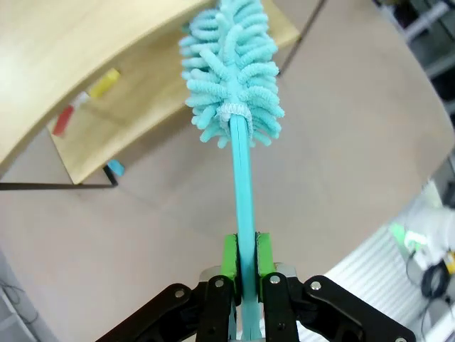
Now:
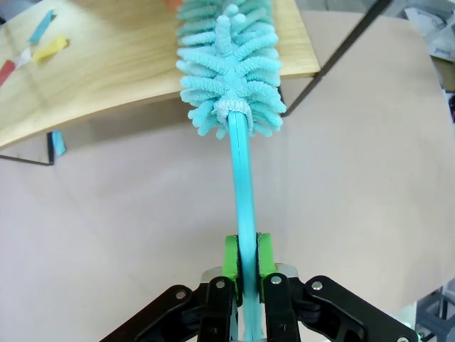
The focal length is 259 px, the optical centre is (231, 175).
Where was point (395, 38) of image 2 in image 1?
out of view
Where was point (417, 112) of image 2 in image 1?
[369, 34]
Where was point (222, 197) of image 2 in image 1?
[263, 146]
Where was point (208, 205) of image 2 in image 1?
[256, 155]
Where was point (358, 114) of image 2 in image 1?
[328, 52]
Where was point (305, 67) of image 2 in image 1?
[291, 34]
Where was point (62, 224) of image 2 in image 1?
[147, 225]
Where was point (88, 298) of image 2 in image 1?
[193, 276]
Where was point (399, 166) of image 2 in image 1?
[372, 76]
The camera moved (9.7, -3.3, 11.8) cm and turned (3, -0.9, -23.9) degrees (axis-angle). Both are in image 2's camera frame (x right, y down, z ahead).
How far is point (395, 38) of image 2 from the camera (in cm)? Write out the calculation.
In image 1: out of view, so can't triangulate
Estimated depth ≈ 41.6 cm
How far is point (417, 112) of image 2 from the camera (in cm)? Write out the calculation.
In image 1: (369, 34)
Lens distortion: too large to triangulate
Estimated depth ≈ 40.9 cm
